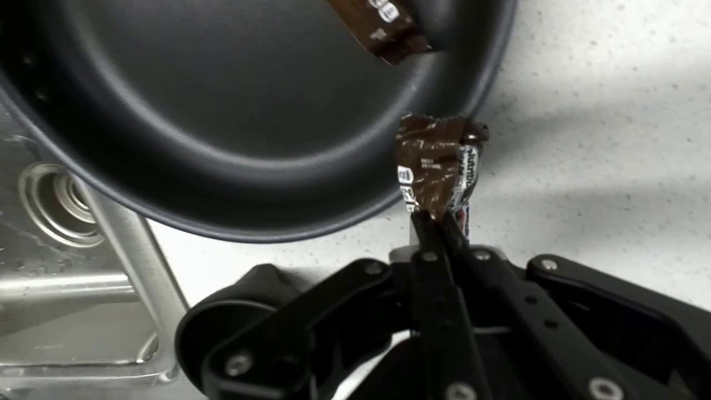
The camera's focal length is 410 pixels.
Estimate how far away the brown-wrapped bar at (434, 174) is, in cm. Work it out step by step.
True size ≈ 3.7 cm
Edges: (427, 211), (446, 117)
Apparent size = √((446 − 427)² + (211 − 117)²) = 96 px
Depth = focal length × true size ÷ apparent size = 410 × 3.7 ÷ 96 = 15.8 cm
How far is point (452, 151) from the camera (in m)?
0.148
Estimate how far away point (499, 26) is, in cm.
17.3
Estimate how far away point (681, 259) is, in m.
0.273
